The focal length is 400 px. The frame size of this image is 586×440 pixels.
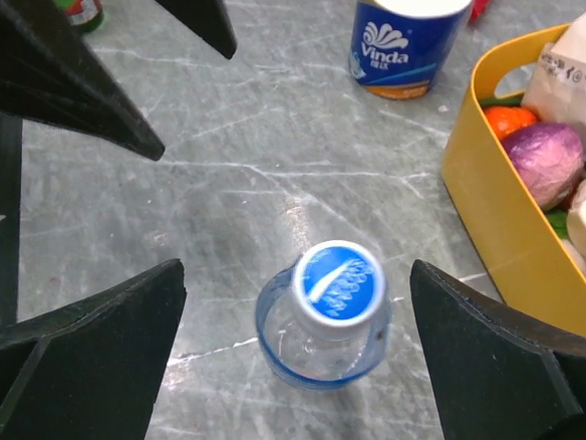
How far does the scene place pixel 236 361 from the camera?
315mm

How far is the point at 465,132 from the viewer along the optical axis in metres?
0.298

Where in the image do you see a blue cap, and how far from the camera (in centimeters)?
(338, 281), 12.5 centimeters

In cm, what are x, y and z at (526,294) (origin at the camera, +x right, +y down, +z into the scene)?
(17.2, 5.5, 28.2)

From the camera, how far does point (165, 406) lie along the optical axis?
0.992 feet

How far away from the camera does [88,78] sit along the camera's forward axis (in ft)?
0.529

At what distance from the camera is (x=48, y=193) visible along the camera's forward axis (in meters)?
0.384

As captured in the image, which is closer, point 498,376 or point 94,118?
point 498,376

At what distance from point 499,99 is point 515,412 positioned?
0.332 meters

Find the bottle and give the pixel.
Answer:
[318, 359]

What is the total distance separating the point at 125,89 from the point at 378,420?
1.338ft

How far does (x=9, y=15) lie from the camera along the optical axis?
5.19 inches

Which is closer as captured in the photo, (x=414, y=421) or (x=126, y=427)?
(x=126, y=427)

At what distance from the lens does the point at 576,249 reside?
0.254 m

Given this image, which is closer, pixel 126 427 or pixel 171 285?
pixel 126 427

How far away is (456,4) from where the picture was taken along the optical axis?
33.5cm

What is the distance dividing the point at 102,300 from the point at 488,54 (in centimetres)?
30.4

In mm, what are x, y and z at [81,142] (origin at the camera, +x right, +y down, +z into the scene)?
(-214, -79, 408)

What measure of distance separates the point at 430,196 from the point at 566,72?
0.144m
